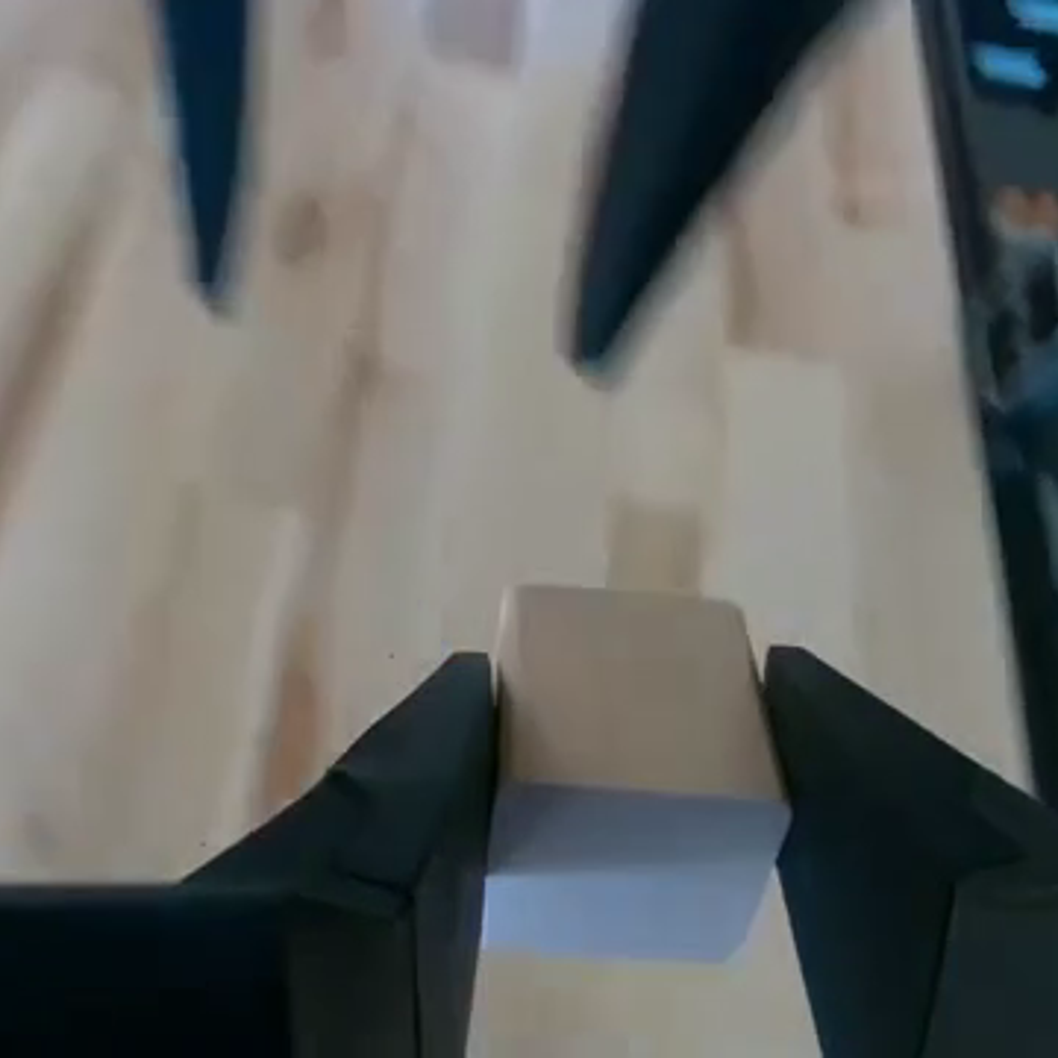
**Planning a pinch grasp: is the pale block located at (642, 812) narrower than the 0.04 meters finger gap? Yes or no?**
Yes

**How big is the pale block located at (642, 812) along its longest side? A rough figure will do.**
Around 0.04 meters

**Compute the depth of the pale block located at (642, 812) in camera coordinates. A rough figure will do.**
Around 0.09 meters

